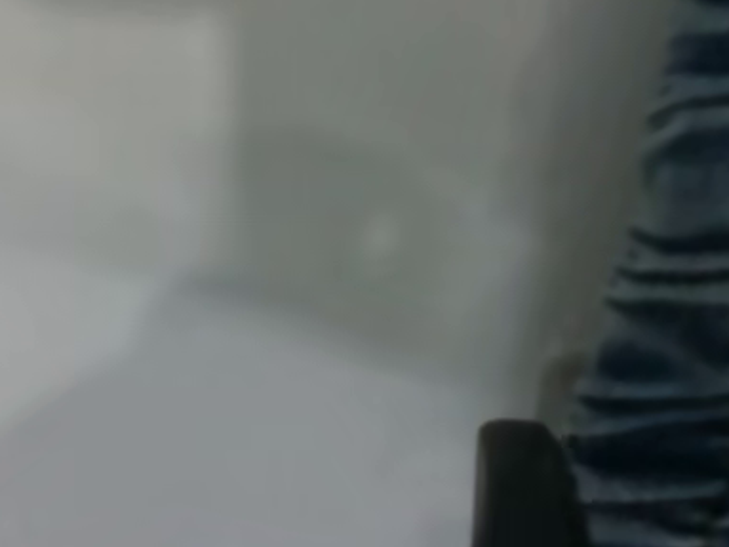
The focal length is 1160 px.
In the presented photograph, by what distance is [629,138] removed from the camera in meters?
0.146

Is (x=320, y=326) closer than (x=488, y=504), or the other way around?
(x=488, y=504)

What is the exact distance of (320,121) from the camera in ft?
0.454

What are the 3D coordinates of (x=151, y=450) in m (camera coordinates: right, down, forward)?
(-0.027, 0.022, 0.145)

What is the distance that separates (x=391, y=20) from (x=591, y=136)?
2.9 cm

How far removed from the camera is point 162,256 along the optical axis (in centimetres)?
14.0

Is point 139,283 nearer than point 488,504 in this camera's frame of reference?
No

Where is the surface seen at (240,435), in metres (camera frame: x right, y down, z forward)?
(-0.016, 0.020, 0.147)

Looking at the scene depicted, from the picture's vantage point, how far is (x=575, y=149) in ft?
0.477

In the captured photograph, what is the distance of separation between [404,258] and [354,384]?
17mm

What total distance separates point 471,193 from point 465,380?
24mm

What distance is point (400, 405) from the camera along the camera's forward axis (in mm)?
149

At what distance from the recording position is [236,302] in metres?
0.142

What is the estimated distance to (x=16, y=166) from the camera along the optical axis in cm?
13.4

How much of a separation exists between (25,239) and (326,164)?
37 millimetres

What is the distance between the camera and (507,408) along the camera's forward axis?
15.3 centimetres

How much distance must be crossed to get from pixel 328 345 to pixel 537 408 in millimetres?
30

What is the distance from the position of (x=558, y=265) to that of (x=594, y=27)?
3.0 cm

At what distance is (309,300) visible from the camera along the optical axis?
14.4 cm

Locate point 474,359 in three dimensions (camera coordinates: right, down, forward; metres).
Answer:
(0.014, 0.011, 0.150)
